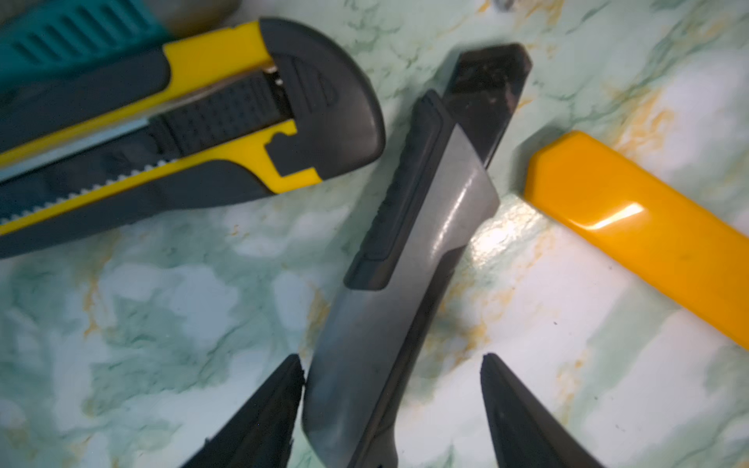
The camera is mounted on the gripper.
Q: In a copy of this image mirrored left-to-right, is the orange cutter at (x=631, y=226) to the left or right of the yellow-grey cutter at (x=211, y=121)?
A: left
Q: Which side of the orange cutter at (x=631, y=226) would I tap, left or right as seen in the image, to move it farther from the yellow-grey cutter at (x=211, y=121)?
A: left
